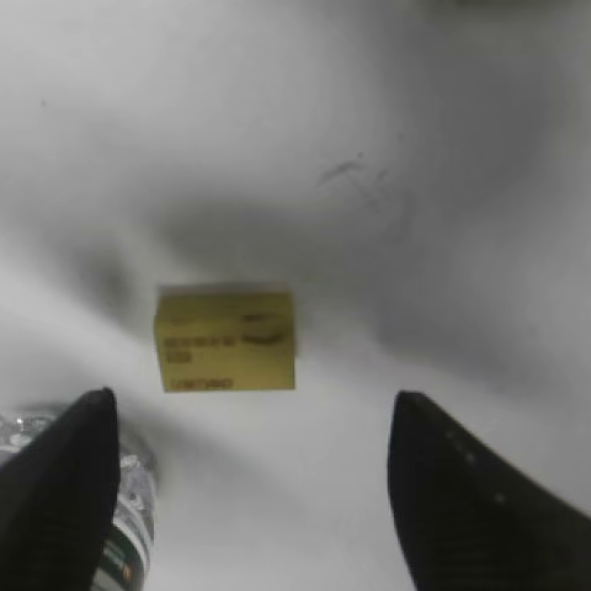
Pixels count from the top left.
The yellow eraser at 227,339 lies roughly 29 mm from the fingertips.
